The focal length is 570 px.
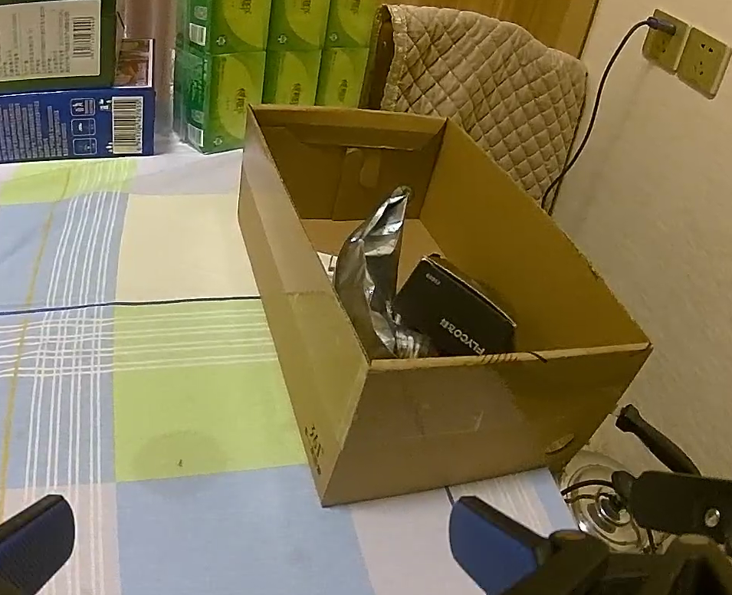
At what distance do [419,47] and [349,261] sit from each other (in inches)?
21.48

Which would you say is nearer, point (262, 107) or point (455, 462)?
point (455, 462)

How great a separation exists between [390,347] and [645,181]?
0.701 metres

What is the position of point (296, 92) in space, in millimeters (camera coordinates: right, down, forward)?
(-82, -266, 707)

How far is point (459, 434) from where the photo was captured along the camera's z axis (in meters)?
0.337

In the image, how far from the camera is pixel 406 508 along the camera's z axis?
364 mm

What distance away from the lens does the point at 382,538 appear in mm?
342

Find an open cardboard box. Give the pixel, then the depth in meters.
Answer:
[440,414], 0.315 meters

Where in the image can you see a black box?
(459, 318)

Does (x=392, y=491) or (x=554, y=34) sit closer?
(x=392, y=491)

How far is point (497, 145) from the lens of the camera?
952 millimetres

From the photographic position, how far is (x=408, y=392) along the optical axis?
11.45 inches

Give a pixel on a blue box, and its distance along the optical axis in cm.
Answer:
(41,126), 56.5 cm

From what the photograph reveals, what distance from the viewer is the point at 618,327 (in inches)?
15.03

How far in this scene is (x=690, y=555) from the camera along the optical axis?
0.080 meters

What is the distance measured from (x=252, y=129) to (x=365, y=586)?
37.3 cm

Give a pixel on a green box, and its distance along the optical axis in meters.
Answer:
(30, 42), 0.500 meters

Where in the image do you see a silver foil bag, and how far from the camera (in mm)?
(375, 261), 399 mm

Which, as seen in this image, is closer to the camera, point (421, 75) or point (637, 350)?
point (637, 350)

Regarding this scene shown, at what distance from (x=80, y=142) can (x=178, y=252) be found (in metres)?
0.225

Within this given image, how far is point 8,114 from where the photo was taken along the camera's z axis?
21.22 inches

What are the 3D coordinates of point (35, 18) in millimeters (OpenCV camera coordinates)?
(-331, -311, 485)
